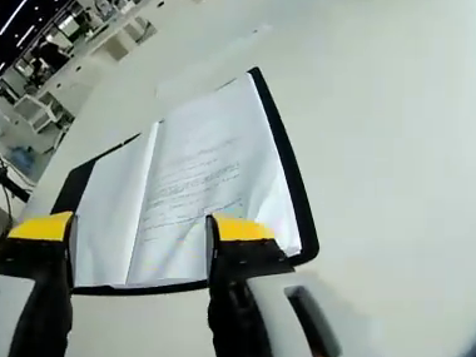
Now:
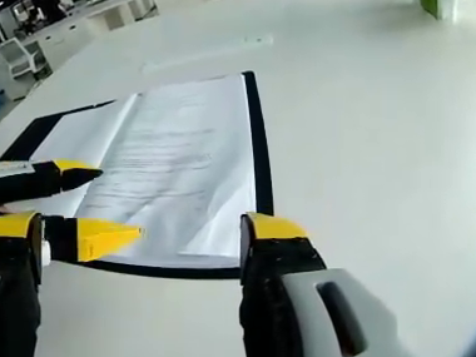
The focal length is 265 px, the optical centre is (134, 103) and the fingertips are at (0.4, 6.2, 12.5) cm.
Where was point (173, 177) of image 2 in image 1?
[211, 193]
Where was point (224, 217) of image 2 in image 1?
[265, 217]
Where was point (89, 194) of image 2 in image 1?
[141, 230]
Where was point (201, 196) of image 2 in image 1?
[239, 204]
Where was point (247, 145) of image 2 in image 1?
[270, 144]
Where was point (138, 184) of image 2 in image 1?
[181, 209]
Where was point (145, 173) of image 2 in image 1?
[185, 196]
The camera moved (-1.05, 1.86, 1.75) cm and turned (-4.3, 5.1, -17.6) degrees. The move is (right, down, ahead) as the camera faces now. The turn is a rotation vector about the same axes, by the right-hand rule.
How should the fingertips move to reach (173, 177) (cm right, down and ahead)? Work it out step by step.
In image 1: (211, 193)
Lens distortion: too large to triangulate
Estimated depth ≈ 26.0 cm
Right of the camera ≈ 3.9 cm
Down from the camera ≈ 7.5 cm
Offset = (right, down, depth) - fingertips = (3.9, 7.5, 26.0) - (0.4, 6.2, 12.5) = (3.5, 1.3, 13.5) cm
If I closed now, would that point be between the fingertips? no
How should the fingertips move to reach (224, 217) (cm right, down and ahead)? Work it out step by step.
In image 1: (265, 217)
Lens distortion: too large to triangulate
Estimated depth ≈ 19.0 cm
Right of the camera ≈ 7.2 cm
Down from the camera ≈ 9.2 cm
Offset = (right, down, depth) - fingertips = (7.2, 9.2, 19.0) - (0.4, 6.2, 12.5) = (6.8, 3.0, 6.5) cm
If I closed now, would that point be between the fingertips? no
